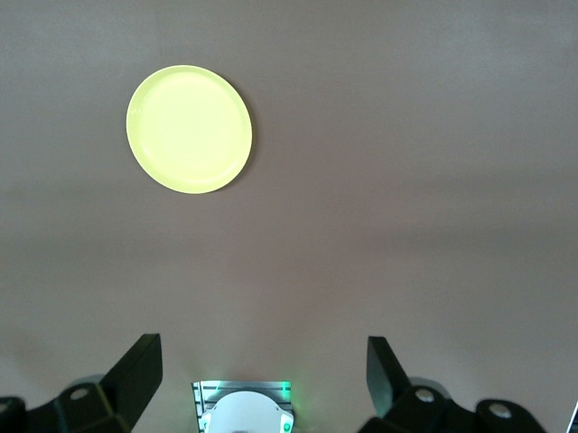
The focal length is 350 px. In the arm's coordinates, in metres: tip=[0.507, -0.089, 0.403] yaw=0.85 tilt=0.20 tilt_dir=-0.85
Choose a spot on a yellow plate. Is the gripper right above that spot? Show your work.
Yellow plate: pixel (190, 133)
Where the gripper would land: (288, 176)
Gap right in the picture: about -0.148 m
Gap up in the picture: about 0.070 m
Picture right, in the arm's axes = (cos(yaw), sin(yaw)) = (cos(0.85), sin(0.85)) = (0.660, 0.751)
Picture up, in the arm's axes = (-sin(yaw), cos(yaw)) = (-0.751, 0.660)
Move = gap right * picture right + gap up * picture up = -0.148 * (0.660, 0.751) + 0.070 * (-0.751, 0.660) = (-0.150, -0.065) m
Target = tip + move = (0.507, -0.089) + (-0.150, -0.065) = (0.357, -0.154) m
Length of the move = sqrt((-0.150)^2 + (-0.065)^2) = 0.163 m
Lined up (within 0.02 m)? 0.163 >= 0.02, so no
